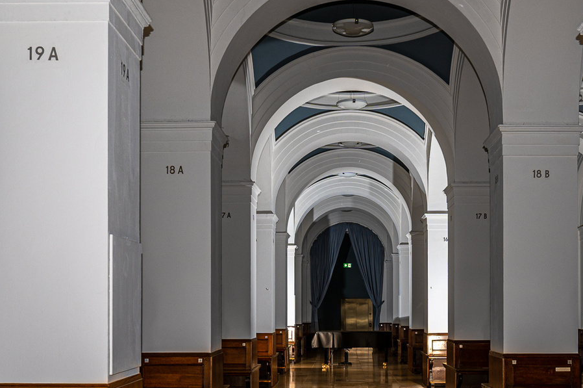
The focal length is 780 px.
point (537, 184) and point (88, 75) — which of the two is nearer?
point (88, 75)

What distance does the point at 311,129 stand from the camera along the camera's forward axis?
17095 mm

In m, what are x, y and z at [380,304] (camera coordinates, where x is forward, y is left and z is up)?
(36.41, -4.22, -5.22)

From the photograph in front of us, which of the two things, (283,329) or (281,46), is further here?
(283,329)

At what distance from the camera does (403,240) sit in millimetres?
24956

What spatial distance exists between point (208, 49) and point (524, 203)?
12.1 ft

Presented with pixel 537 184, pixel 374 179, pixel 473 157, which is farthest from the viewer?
pixel 374 179

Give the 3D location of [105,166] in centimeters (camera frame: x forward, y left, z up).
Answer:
(466, 106, 15)

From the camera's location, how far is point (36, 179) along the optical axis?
468 centimetres

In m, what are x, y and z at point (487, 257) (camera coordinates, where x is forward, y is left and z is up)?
(11.38, -2.94, -0.95)

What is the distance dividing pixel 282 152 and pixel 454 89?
5991 millimetres

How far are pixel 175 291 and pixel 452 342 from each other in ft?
16.0

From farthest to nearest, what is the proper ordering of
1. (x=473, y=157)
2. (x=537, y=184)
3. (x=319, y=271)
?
(x=319, y=271) > (x=473, y=157) > (x=537, y=184)

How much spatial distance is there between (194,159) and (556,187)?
3.79m

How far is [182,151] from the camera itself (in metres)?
8.49

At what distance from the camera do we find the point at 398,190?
21425 millimetres

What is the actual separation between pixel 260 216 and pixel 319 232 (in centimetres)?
1983

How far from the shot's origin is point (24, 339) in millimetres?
4590

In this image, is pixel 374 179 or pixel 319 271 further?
pixel 319 271

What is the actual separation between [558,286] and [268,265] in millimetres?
9262

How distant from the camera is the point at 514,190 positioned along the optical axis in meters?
7.80

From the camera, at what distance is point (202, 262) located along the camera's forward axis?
836cm

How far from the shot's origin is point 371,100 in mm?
15859
